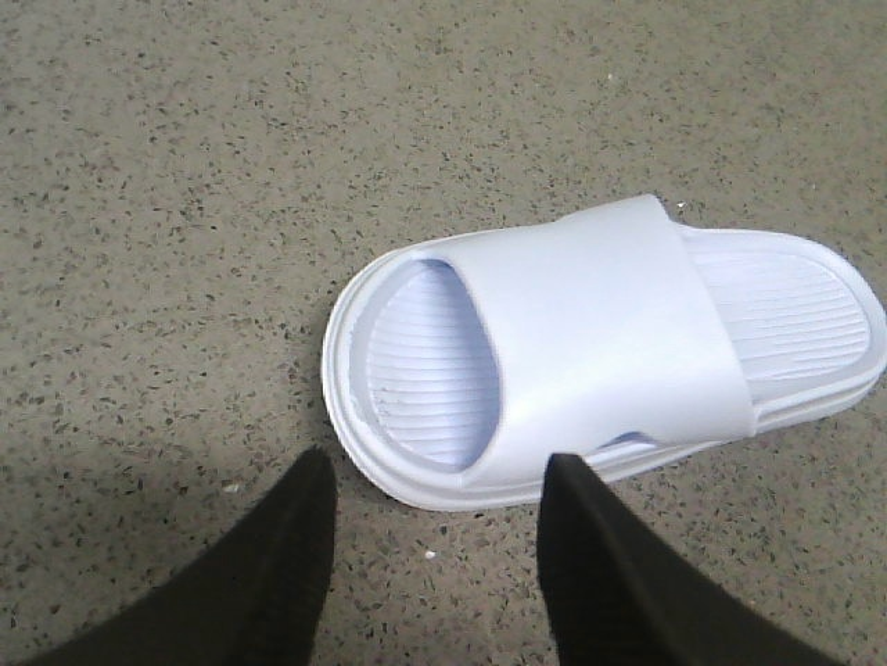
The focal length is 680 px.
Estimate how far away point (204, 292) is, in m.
0.237
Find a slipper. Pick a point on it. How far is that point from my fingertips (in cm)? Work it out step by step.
Where the fingertips would meet: at (442, 500), depth ≈ 11.6 cm
Slipper: at (620, 336), depth ≈ 21.5 cm
Forward = object depth − fingertip depth = 21.5 − 11.6 = 9.9 cm
Right of the fingertips ≈ 5.6 cm
Down from the fingertips ≈ -2.3 cm
Straight-line distance = √(forward² + right² + down²) = √(9.9² + 5.6² + (-2.3)²) = 11.6 cm
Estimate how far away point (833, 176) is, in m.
0.384
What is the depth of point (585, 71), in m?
0.360
